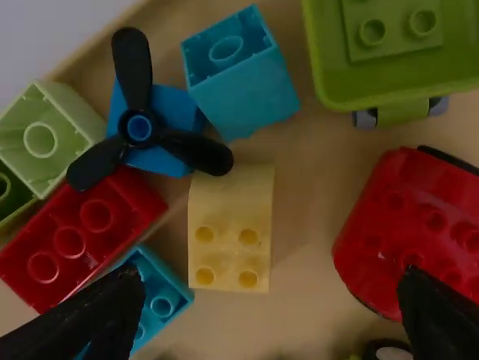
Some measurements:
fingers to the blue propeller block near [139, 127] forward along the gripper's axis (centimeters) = 4
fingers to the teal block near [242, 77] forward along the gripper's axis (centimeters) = 4
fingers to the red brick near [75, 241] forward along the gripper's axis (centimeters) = 3
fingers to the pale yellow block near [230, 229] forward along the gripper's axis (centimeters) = 3
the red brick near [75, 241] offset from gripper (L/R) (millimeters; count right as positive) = -76
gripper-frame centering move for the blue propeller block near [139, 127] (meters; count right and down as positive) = (-0.04, -0.04)
